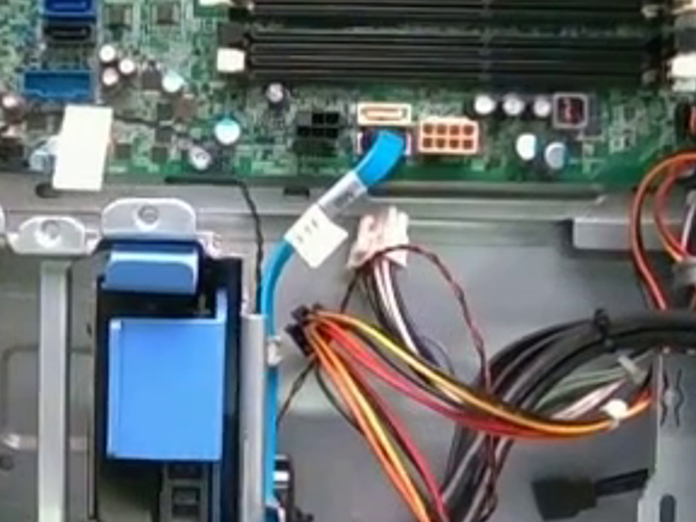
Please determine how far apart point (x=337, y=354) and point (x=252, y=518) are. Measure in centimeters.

about 9.9 centimetres

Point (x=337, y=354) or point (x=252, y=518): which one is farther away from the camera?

point (x=337, y=354)

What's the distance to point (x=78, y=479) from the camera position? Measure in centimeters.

about 18.3 centimetres

